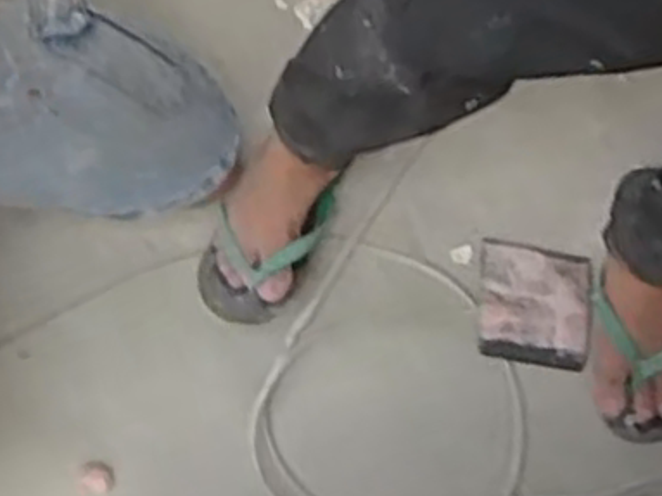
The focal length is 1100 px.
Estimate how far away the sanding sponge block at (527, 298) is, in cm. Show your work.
Edges: (534, 246), (535, 367)
Real span: about 12.5 cm
Span in the image = sqrt((535 - 534)^2 + (367 - 246)^2) = 121 px
Distance = focal length * real span / span in the image = 1100 * 12.5 / 121 = 113.6 cm
